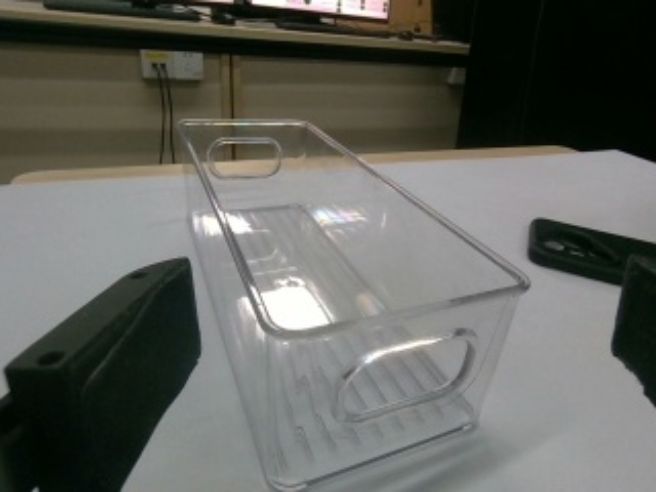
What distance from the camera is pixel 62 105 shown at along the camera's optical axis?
4.264ft

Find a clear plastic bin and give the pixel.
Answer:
[337, 277]

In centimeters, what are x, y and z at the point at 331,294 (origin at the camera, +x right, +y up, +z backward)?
(0.2, -2.9, -27.2)

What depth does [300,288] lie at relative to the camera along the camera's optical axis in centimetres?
27.7

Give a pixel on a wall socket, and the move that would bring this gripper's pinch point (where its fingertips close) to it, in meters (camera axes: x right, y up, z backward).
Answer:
(169, 64), offset (-0.486, 0.544, -1.236)

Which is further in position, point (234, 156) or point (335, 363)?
point (234, 156)

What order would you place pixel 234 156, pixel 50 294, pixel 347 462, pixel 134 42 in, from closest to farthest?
1. pixel 347 462
2. pixel 50 294
3. pixel 234 156
4. pixel 134 42

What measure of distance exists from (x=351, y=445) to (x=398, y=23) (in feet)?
7.20

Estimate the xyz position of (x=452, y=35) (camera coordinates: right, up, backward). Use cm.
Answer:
(58.7, 99.4, -205.6)

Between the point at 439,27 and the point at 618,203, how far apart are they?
1964mm

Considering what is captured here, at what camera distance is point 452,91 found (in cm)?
186.0

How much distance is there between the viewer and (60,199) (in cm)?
37.7

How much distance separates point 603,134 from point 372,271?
4.492ft

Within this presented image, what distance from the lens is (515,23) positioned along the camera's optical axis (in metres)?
1.35

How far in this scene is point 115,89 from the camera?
132.9cm

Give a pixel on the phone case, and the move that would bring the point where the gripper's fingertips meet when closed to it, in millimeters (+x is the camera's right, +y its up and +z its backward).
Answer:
(593,251), offset (187, 3, -216)

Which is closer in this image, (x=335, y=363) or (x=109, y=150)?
(x=335, y=363)

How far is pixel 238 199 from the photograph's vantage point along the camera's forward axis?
1.198ft

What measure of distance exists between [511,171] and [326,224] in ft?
1.00

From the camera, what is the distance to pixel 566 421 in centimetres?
19.4
